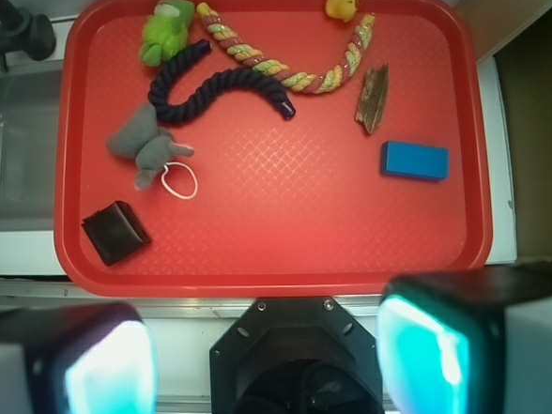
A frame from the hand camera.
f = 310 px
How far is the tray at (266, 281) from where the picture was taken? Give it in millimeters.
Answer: About 280 mm.
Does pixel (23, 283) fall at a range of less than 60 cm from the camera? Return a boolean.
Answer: True
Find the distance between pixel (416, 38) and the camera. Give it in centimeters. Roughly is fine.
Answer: About 31 cm.
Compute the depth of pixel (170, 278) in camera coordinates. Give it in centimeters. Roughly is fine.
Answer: About 28 cm.
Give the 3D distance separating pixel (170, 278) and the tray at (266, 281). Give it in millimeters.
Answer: About 88 mm.
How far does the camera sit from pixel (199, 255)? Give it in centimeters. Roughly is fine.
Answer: About 28 cm.
